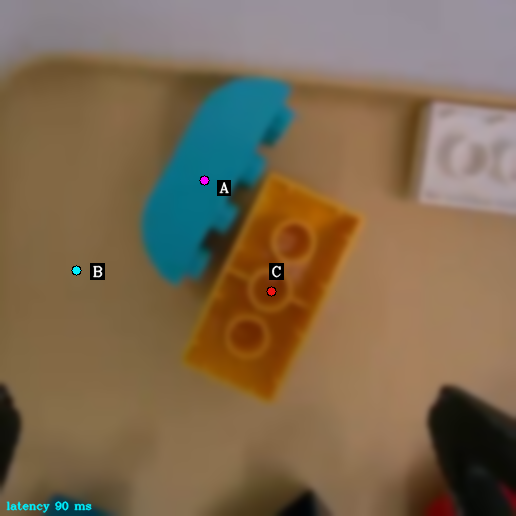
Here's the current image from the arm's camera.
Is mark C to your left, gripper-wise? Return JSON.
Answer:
{"answer": false}
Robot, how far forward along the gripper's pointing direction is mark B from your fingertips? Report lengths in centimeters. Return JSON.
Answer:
{"answer_cm": 6.9}
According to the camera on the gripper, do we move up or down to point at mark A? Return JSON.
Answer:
{"answer": "up"}
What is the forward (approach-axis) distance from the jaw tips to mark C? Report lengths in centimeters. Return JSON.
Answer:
{"answer_cm": 4.8}
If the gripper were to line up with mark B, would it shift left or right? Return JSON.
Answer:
{"answer": "left"}
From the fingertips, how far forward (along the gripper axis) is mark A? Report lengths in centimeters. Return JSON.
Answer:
{"answer_cm": 5.0}
